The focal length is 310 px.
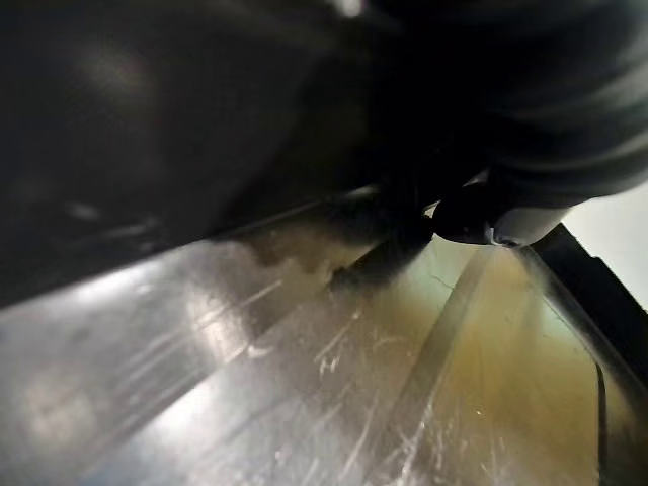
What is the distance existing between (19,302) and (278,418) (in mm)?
68

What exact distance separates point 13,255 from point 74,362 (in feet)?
0.088

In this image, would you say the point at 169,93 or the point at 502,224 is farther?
the point at 502,224

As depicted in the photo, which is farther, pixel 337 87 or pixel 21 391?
pixel 337 87

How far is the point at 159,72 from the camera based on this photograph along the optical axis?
0.063 meters

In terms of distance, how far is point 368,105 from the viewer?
0.100 m

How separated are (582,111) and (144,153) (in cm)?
8.7

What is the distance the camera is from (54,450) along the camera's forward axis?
0.206 ft

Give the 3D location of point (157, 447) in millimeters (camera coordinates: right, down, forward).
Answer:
(-41, 46, 72)

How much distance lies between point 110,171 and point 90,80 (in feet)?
0.062

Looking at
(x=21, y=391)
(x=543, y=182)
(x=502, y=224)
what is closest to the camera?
(x=21, y=391)

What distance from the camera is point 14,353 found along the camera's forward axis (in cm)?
6.5

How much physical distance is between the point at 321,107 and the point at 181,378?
0.286 ft

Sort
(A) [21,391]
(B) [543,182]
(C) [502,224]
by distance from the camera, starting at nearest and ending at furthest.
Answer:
1. (A) [21,391]
2. (B) [543,182]
3. (C) [502,224]

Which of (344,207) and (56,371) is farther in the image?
(344,207)

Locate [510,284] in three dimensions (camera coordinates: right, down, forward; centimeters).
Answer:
(8.5, 1.5, 14.8)

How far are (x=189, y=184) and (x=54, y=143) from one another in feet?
0.079

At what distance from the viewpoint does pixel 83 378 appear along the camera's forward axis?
0.230ft

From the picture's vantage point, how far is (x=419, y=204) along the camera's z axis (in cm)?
12.3

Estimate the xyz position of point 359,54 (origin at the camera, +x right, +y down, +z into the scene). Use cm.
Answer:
(0.8, -5.7, 8.8)

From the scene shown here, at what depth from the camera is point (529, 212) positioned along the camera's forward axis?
102 millimetres

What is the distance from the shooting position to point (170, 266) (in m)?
0.087

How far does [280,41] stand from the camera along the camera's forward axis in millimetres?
75
